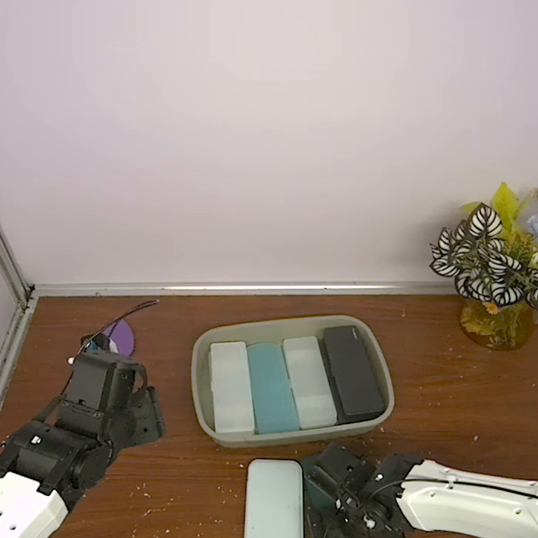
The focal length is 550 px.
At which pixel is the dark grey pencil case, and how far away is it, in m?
(357, 390), 1.010 m
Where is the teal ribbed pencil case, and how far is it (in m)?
(273, 399), 1.035 m
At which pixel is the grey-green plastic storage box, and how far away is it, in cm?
(308, 376), 105.6 cm
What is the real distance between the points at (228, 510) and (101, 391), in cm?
44.1
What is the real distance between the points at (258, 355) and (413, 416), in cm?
31.5
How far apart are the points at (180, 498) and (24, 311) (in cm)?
60.2
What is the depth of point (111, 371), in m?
0.57
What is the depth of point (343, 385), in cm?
102.2
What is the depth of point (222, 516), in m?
0.91
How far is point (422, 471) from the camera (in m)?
0.63
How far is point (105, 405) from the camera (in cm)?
57.6
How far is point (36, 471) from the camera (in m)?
0.51
